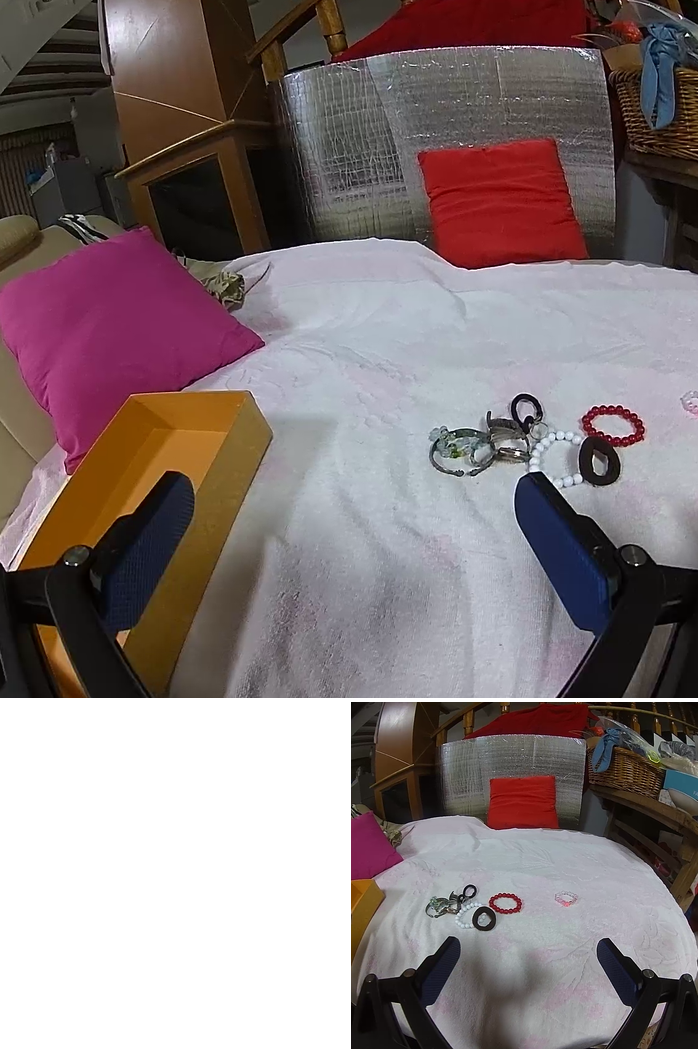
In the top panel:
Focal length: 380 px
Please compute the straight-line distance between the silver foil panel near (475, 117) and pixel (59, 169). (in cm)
432.7 cm
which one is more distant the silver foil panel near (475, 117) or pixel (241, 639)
The silver foil panel near (475, 117)
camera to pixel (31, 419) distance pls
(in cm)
44.1 cm
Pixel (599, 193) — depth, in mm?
892 mm
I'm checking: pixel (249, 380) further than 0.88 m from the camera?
No
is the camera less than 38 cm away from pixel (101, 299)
No
